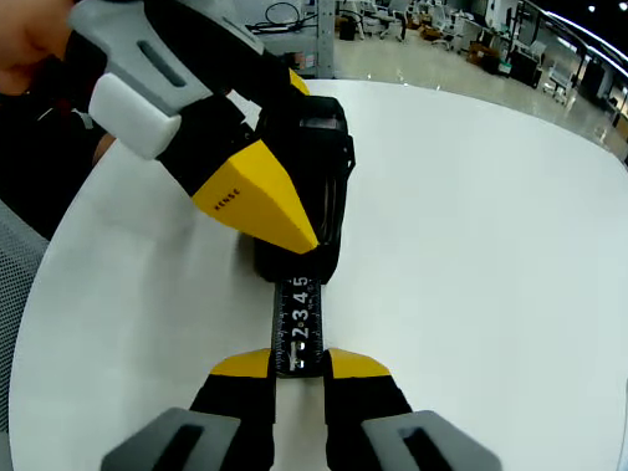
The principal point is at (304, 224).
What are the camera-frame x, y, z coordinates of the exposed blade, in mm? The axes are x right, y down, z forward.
(-2, 45, 121)
